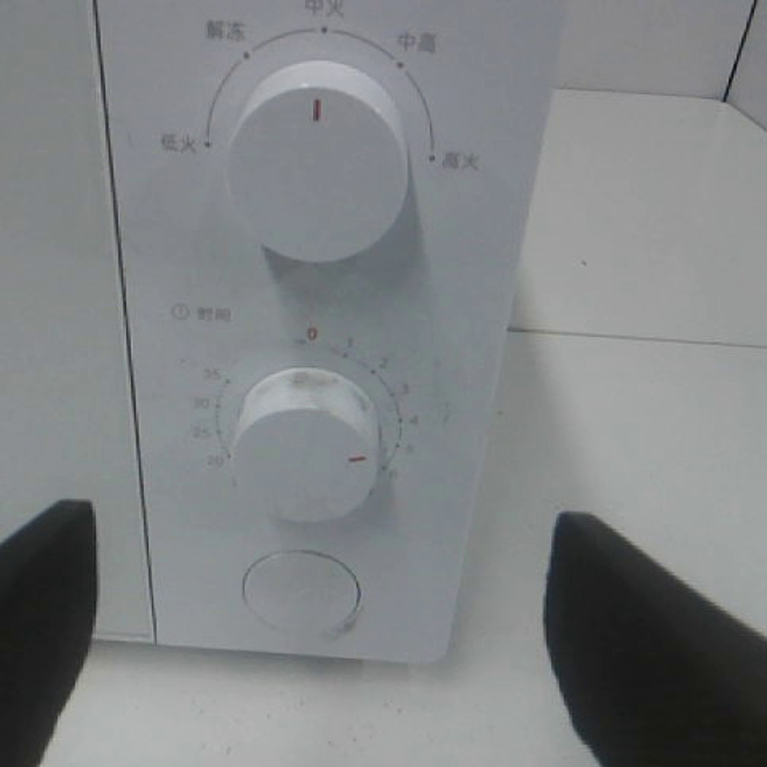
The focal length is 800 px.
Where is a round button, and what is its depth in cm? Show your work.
Location: (301, 590)
Edge pixels: (244, 585), (359, 601)
Size in the image = √((359 - 244)² + (601 - 585)²) = 116 px
Physical size ≈ 3.6 cm
Depth = focal length × physical size / size in the image = 800 × 3.6 / 116 = 24.8 cm
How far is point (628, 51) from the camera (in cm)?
90.3
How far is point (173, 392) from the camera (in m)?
0.205
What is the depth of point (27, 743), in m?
0.095
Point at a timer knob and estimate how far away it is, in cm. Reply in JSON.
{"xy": [302, 443], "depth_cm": 19.2}
